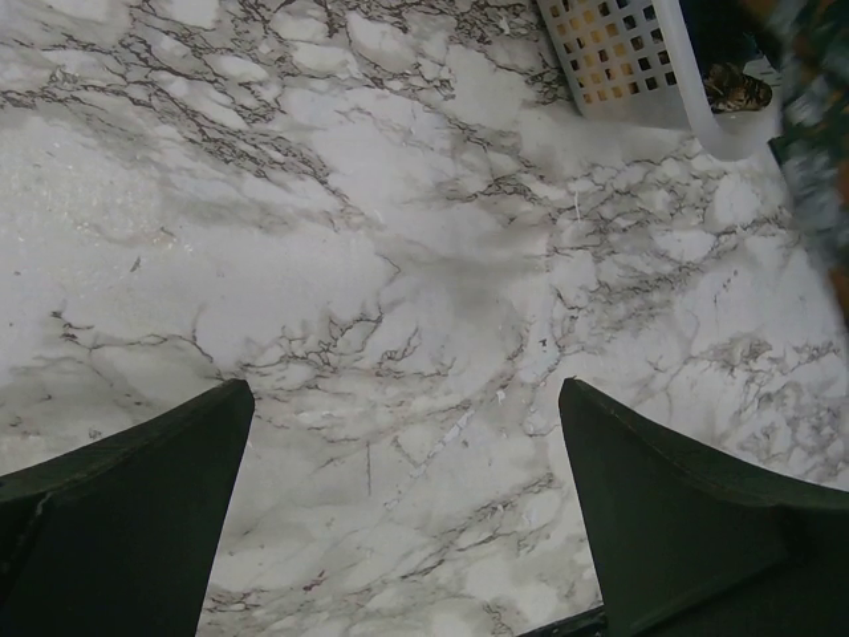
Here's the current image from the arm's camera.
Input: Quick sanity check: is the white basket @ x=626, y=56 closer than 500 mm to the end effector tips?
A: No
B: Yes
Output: B: Yes
